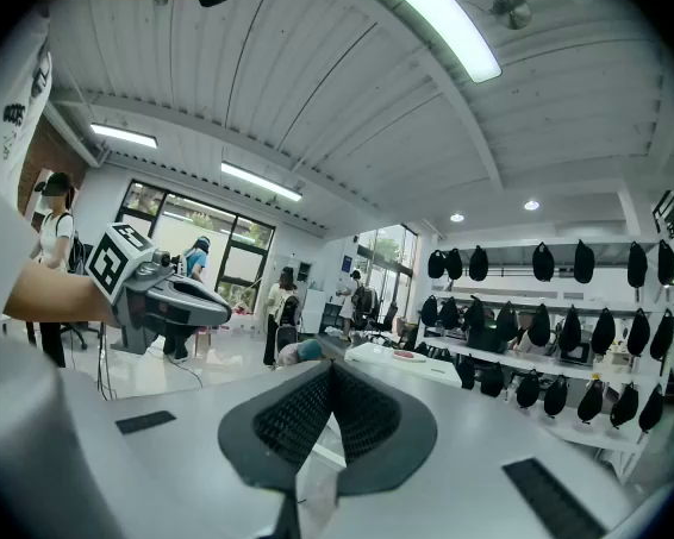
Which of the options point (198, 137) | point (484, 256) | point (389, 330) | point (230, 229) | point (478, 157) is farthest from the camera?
point (389, 330)

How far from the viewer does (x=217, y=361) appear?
2.067 meters

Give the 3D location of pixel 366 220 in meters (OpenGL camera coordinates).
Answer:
(0.572, 0.960, -3.454)

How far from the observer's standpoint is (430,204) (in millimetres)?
2413

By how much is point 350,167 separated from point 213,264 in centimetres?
339.4

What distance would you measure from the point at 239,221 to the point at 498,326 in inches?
183.47

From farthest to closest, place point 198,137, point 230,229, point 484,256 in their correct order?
point 230,229
point 198,137
point 484,256

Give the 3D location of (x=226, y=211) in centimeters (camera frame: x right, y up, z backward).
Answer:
(-251.1, 134.8, -365.4)

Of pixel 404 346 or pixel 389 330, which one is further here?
pixel 389 330

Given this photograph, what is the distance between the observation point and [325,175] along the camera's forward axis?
247.1cm

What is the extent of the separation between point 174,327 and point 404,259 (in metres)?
7.058

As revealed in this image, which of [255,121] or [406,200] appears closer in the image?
[255,121]

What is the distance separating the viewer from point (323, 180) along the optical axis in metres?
2.471

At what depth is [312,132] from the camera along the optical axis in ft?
5.674

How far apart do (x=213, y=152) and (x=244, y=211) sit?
1.741m

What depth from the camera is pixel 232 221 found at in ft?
12.267

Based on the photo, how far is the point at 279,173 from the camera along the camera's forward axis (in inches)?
103.14

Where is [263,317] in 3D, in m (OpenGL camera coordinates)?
(-1.577, -1.023, -3.644)

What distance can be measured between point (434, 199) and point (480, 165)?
84.7cm

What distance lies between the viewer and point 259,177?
2148 millimetres

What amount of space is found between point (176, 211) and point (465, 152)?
5072 mm

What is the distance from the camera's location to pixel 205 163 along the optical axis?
245.1 cm

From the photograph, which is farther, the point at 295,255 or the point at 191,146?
the point at 295,255
